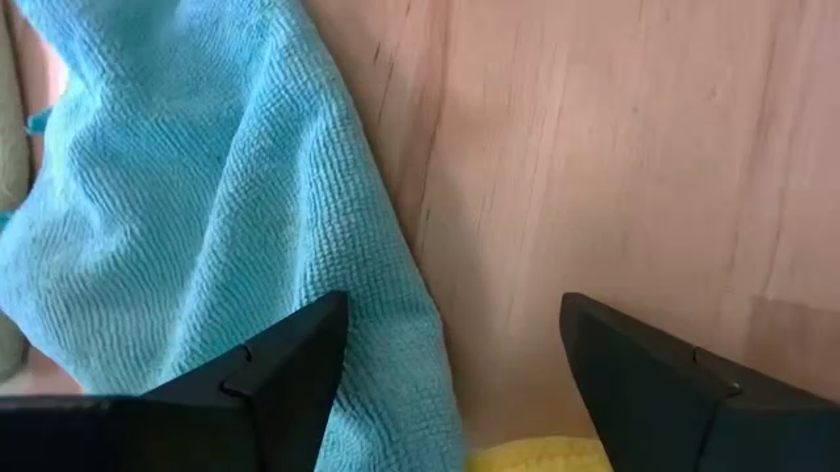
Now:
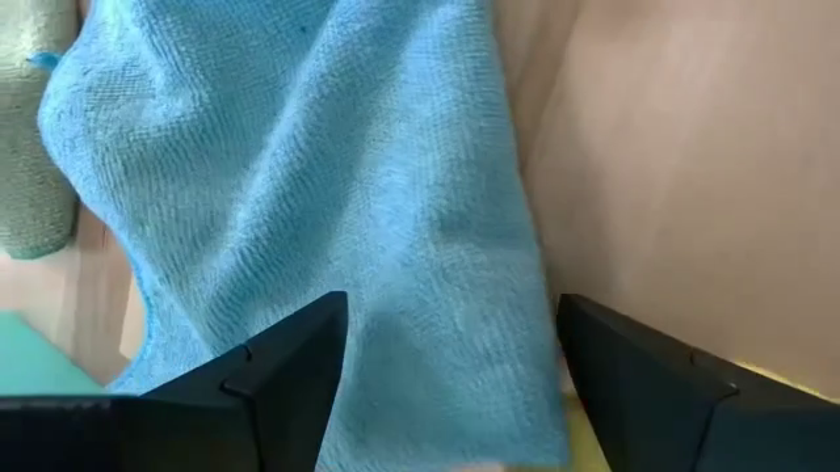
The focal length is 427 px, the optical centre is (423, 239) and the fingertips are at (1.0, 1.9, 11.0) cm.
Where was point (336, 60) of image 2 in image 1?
[240, 180]
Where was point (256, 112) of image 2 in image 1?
[183, 236]
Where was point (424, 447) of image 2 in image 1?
out of view
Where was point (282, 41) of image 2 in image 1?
[200, 171]
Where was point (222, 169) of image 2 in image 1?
[159, 292]
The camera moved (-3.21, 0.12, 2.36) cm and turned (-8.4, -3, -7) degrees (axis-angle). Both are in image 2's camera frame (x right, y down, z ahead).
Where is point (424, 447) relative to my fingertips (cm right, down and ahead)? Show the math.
Match in image 1: out of view, so can't triangulate
Depth ≈ 10.1 cm
Right of the camera = (x − centre x) × depth ÷ focal length = (424 − 423) × 10.1 ÷ 427 = 0.0 cm
Down from the camera = (y − centre y) × depth ÷ focal length = (447 − 239) × 10.1 ÷ 427 = 4.9 cm
Offset = (right, down, depth) − fingertips = (0.0, 4.9, 10.1) − (1.0, 1.9, 11.0) = (-1.0, 3.0, -0.9) cm
Would the fingertips close on that exact spot? no
